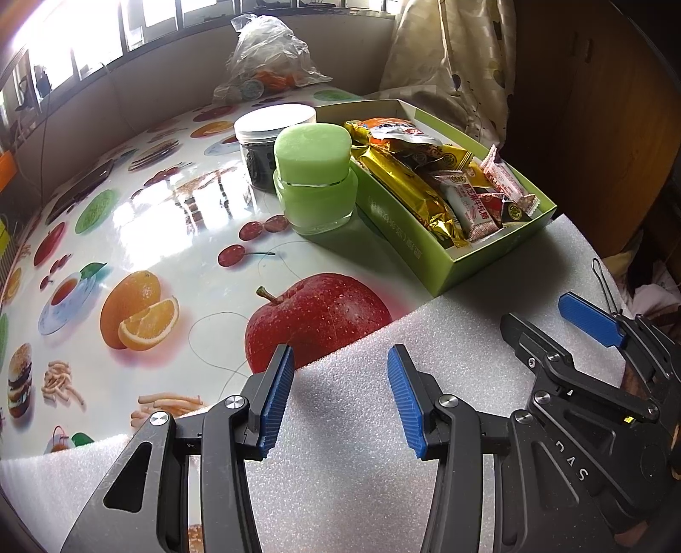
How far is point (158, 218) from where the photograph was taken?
0.202 meters

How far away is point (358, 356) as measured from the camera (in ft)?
0.424

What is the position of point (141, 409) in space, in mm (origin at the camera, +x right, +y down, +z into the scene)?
(-118, 74, 111)

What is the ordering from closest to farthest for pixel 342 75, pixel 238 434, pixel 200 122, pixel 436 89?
pixel 238 434, pixel 200 122, pixel 436 89, pixel 342 75

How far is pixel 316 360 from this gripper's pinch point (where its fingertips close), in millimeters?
11

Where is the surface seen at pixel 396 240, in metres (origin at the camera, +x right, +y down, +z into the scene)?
(0.038, -0.030, 0.168)

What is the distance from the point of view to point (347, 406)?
115 mm

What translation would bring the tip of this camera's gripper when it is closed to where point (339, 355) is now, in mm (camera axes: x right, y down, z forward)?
(1, 1, -1)

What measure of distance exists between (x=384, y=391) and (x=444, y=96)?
69.5 centimetres

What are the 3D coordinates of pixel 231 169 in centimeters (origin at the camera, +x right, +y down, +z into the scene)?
(-11.3, -12.3, 24.1)

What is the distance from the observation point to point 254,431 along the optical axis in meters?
0.068

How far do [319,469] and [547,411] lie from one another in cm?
9.7

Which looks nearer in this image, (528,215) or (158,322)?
(158,322)

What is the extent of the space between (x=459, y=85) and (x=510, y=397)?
660mm

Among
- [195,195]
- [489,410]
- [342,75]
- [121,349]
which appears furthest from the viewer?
[342,75]

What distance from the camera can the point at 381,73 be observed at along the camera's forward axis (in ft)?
1.941

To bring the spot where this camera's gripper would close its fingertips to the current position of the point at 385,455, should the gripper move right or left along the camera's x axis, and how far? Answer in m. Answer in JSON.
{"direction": "right", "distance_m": 0.022}

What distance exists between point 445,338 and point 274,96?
534 mm

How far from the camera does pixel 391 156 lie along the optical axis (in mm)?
192

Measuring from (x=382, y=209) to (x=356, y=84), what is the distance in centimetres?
68.6

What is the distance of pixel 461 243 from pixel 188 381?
0.636ft

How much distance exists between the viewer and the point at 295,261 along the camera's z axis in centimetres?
17.0

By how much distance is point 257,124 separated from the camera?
0.173 metres

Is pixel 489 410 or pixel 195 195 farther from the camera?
pixel 195 195

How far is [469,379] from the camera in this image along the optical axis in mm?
119

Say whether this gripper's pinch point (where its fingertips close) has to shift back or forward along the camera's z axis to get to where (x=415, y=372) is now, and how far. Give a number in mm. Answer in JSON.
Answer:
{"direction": "back", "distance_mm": 38}

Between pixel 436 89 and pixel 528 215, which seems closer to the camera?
pixel 528 215
